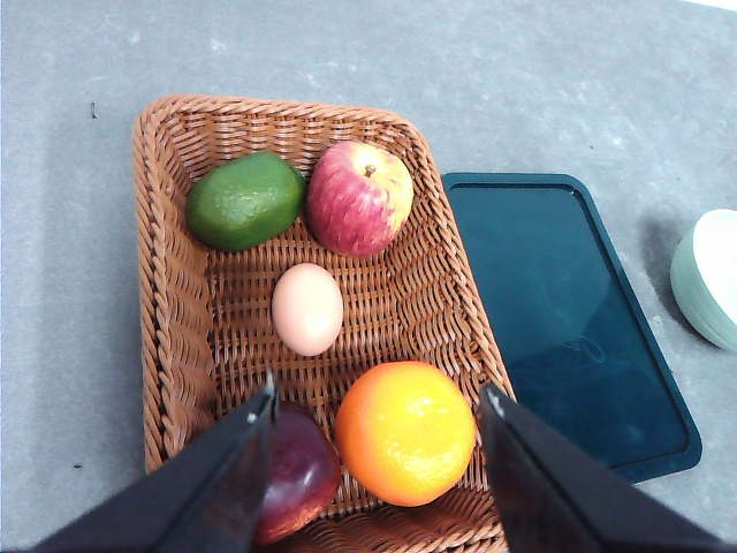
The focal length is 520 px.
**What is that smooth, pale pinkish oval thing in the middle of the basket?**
It looks like an egg.

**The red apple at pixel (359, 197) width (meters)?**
0.069

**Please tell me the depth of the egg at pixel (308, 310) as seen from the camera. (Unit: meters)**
0.313

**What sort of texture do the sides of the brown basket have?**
A woven, wicker-like texture

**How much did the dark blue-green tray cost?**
I can't tell the tray's price from the photo.

